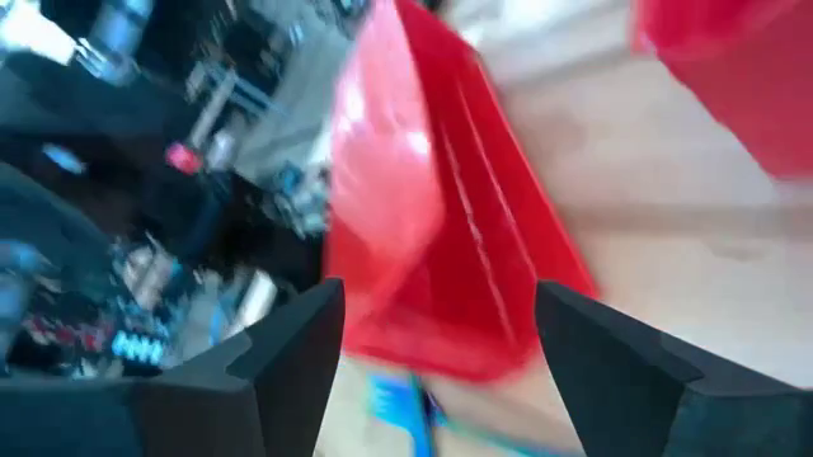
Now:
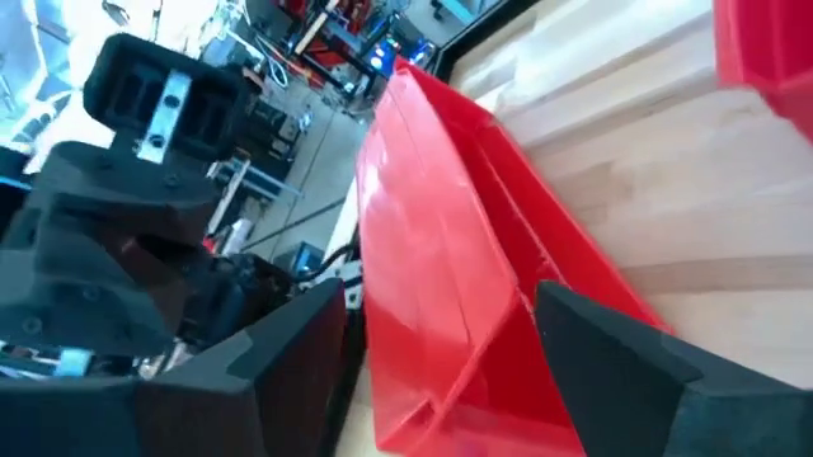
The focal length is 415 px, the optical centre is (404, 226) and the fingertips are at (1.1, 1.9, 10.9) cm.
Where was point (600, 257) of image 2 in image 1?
[544, 200]
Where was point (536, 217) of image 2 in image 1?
[497, 159]
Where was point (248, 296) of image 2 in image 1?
[225, 210]
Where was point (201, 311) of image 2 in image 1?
[172, 216]
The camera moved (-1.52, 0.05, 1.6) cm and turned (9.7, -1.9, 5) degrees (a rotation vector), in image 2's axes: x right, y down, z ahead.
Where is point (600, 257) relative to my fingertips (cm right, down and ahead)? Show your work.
Match in image 1: (544, 200)
Lens distortion: small
With the camera's turn undone = (544, 200) rotated by (-9.7, 1.9, -5) degrees = (560, 258)
Parallax in x = 560 − 600 = -40 px
Pixels from centre = 560 − 404 = 156 px
Depth = (focal length × move right − pixels from centre × move ahead) / parallax = (415 × (-1.52) − 156 × 1.6) / (-40) = (-630.8 − 249.6) / (-40) = -880.4 / (-40) = 22.0 cm
Right of the camera = (x − centre x) × depth / focal length = (600 − 404) × 22.0 / 415 = 10.4 cm
Down from the camera = (y − centre y) × depth / focal length = (257 − 226) × 22.0 / 415 = 1.6 cm
From the fingertips = (right, down, depth) − fingertips = (10.4, 1.6, 22.0) − (1.1, 1.9, 10.9) = (9.3, -0.3, 11.1) cm
If I closed now, would that point be between the fingertips? no
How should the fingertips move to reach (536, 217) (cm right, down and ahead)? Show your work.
Match in image 1: (497, 159)
Lens distortion: small
With the camera's turn undone = (497, 159) rotated by (-9.7, 1.9, -5) degrees = (507, 221)
Parallax in x = 507 − 536 = -29 px
Pixels from centre = 507 − 404 = 103 px
Depth = (focal length × move right − pixels from centre × move ahead) / parallax = (415 × (-1.52) − 103 × 1.6) / (-29) = (-630.8 − 164.8) / (-29) = -795.6 / (-29) = 27.4 cm
Right of the camera = (x − centre x) × depth / focal length = (536 − 404) × 27.4 / 415 = 8.7 cm
Down from the camera = (y − centre y) × depth / focal length = (217 − 226) × 27.4 / 415 = -0.6 cm
From the fingertips = (right, down, depth) − fingertips = (8.7, -0.6, 27.4) − (1.1, 1.9, 10.9) = (7.6, -2.5, 16.5) cm
If I closed now, would that point be between the fingertips? no
